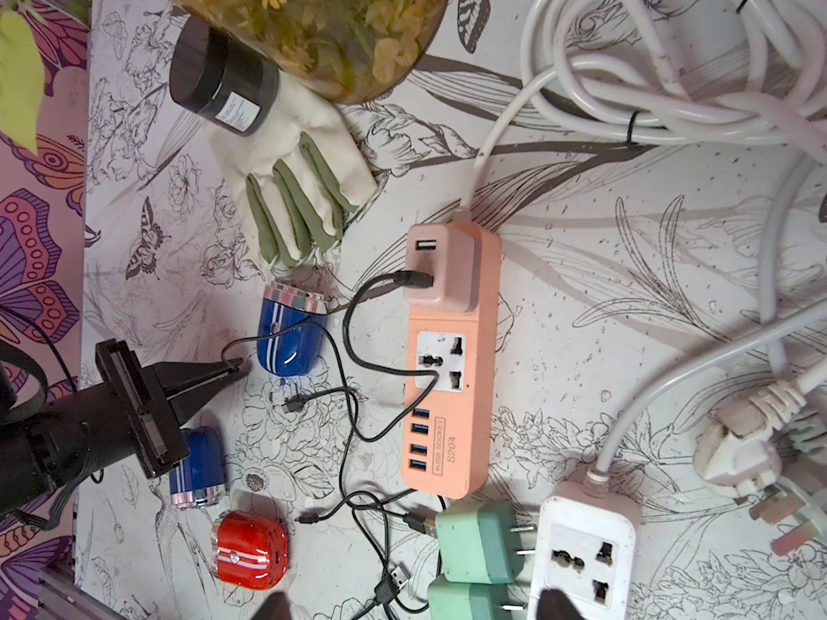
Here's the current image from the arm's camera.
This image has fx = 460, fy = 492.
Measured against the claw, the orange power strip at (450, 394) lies right.
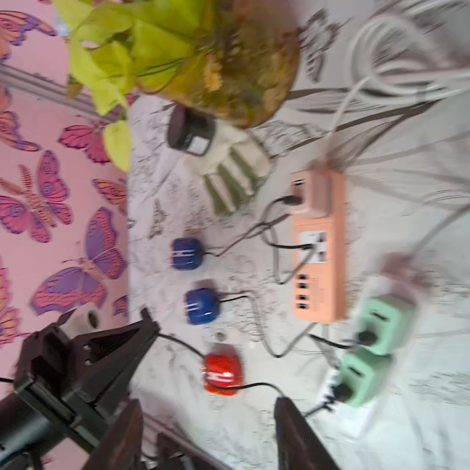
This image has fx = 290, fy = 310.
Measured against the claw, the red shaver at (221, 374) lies right.
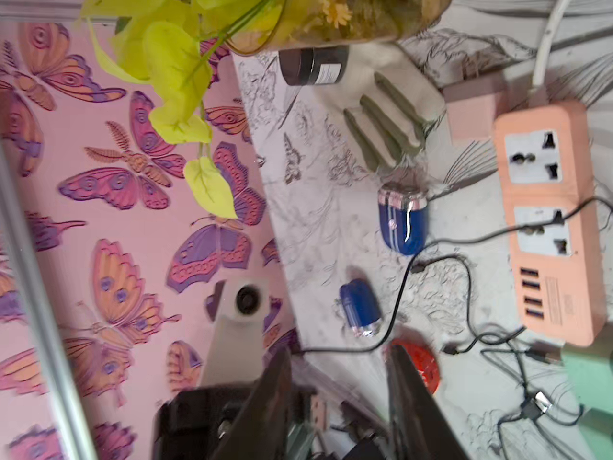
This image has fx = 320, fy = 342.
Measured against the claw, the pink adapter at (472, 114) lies right.
